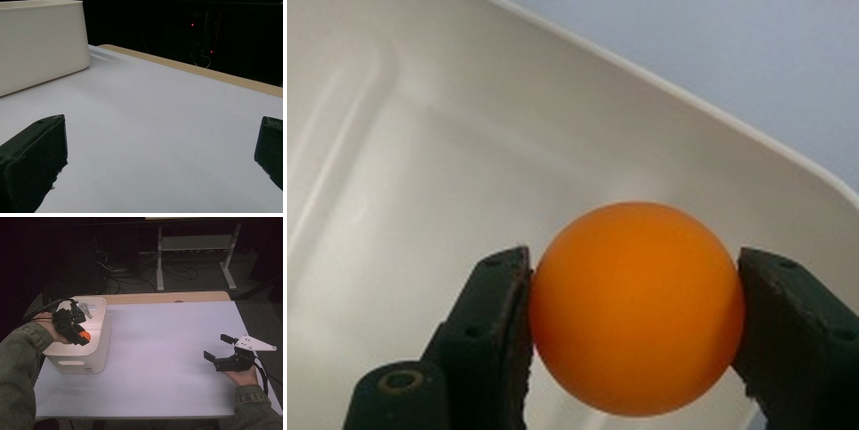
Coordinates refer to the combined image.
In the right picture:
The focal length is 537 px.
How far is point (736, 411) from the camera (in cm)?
26.8
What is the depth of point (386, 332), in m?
0.285
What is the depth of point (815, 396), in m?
0.068
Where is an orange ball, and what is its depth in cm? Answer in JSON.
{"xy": [636, 305], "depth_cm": 7.6}
